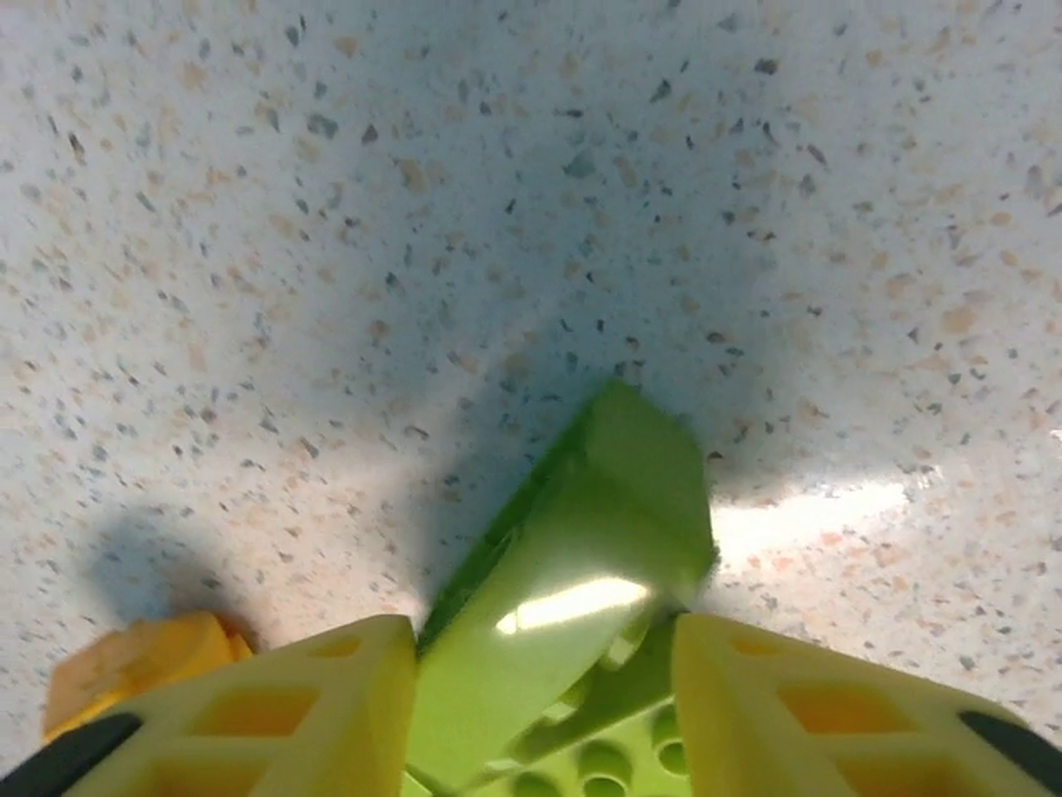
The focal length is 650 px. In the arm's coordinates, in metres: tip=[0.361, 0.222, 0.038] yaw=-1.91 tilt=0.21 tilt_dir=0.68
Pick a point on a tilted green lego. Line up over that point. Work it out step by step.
Tilted green lego: pixel (573, 567)
Going straight down, the gripper lands at: (543, 646)
Error right in the picture ~ 0.005 m
Error up in the picture ~ 0.015 m
Picture right, in the arm's axes = (cos(yaw), sin(yaw)) = (cos(-1.91), sin(-1.91)) = (-0.333, -0.943)
Picture up, in the arm's axes = (-sin(yaw), cos(yaw)) = (0.943, -0.333)
Move = error right * picture right + error up * picture up = 0.005 * (-0.333, -0.943) + 0.015 * (0.943, -0.333) = (0.012, -0.010) m
Goal = tip + move = (0.361, 0.222) + (0.012, -0.010) = (0.373, 0.212) m
Length of the move = sqrt(0.012**2 + (-0.010)**2) = 0.016 m
Lined up to begin with (within 0.02 m)? 0.016 < 0.02, so yes
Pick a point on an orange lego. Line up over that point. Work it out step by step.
Orange lego: pixel (141, 658)
Going straight down, the gripper lands at: (543, 646)
Error right in the picture ~ -0.079 m
Error up in the picture ~ -0.022 m
Picture right, in the arm's axes = (cos(yaw), sin(yaw)) = (cos(-1.91), sin(-1.91)) = (-0.333, -0.943)
Picture up, in the arm's axes = (-sin(yaw), cos(yaw)) = (0.943, -0.333)
Move = error right * picture right + error up * picture up = -0.079 * (-0.333, -0.943) + (-0.022) * (0.943, -0.333) = (0.006, 0.082) m
Goal = tip + move = (0.361, 0.222) + (0.006, 0.082) = (0.367, 0.304) m
Length of the move = sqrt(0.006**2 + 0.082**2) = 0.082 m
Lined up to begin with (within 0.02 m)? 0.082 >= 0.02, so no
